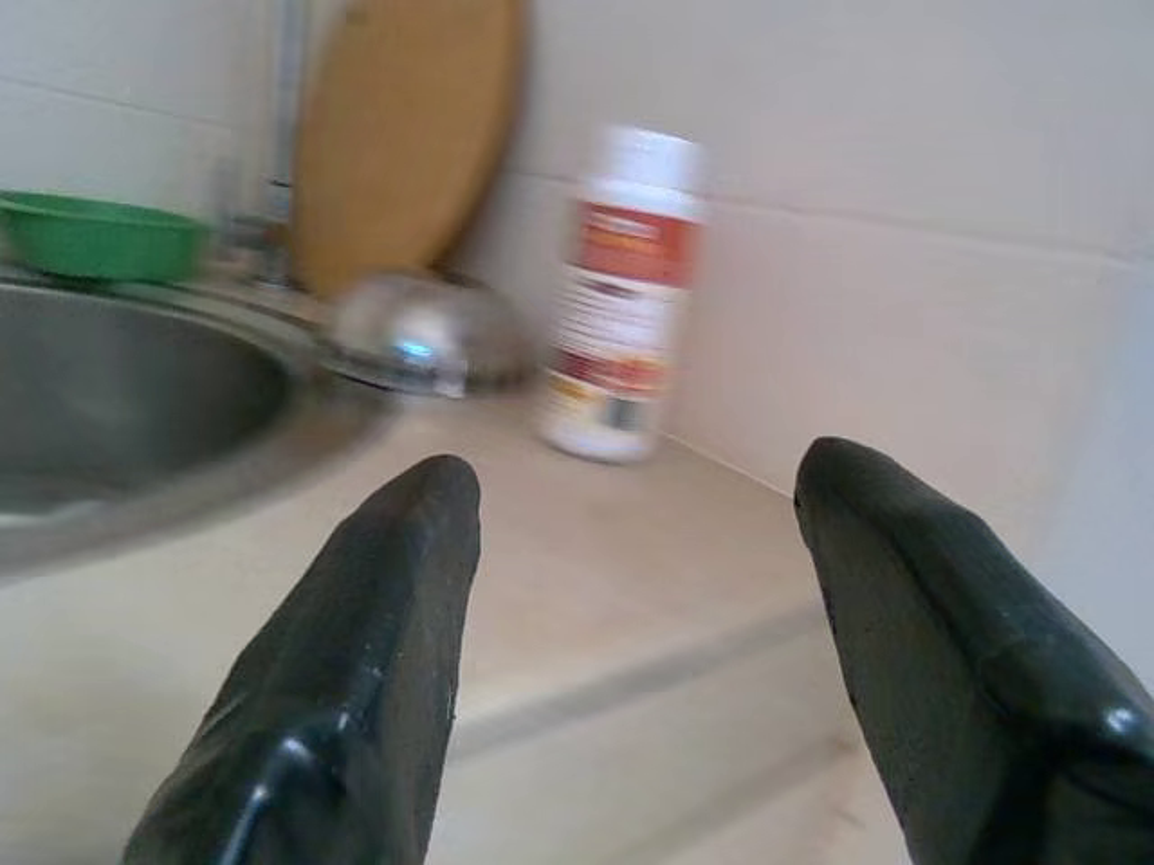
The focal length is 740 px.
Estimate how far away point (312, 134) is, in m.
0.606
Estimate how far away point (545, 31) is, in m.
0.457
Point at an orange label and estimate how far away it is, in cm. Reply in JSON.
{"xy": [631, 244], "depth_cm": 30.0}
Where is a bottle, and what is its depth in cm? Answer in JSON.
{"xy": [639, 208], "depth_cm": 29.8}
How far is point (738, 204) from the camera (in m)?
0.348
